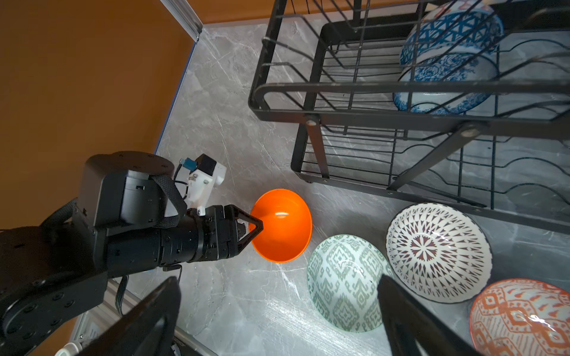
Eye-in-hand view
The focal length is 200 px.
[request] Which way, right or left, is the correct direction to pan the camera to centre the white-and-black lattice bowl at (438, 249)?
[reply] right
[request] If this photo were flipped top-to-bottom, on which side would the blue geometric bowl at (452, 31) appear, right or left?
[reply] right
